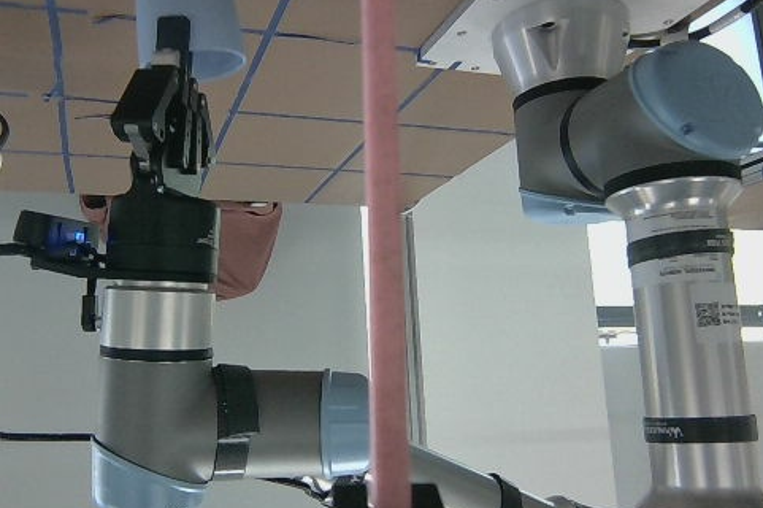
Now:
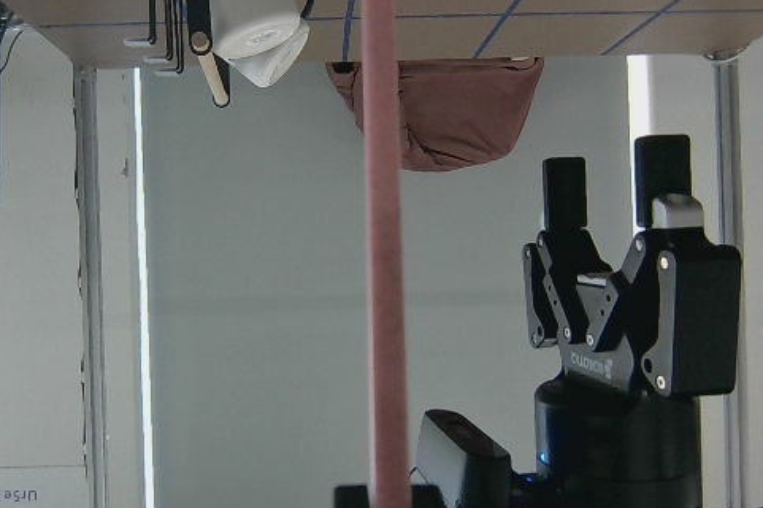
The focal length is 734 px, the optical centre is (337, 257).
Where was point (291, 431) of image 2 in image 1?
out of view
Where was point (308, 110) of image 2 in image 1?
hidden
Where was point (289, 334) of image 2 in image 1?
[27, 471]
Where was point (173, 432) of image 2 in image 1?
out of view
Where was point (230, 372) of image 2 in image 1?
out of view
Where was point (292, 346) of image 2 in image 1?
[29, 485]
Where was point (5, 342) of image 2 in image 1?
out of view
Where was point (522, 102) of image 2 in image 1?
[266, 244]
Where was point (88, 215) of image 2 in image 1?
out of view
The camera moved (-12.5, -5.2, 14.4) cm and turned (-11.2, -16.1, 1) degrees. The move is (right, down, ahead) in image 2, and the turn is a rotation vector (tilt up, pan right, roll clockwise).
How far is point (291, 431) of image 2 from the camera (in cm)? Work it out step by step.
In image 1: out of view, so can't triangulate
Depth ≈ 256.1 cm
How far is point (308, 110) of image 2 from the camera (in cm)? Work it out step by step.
In image 1: hidden, so can't triangulate
Depth ≈ 255.9 cm
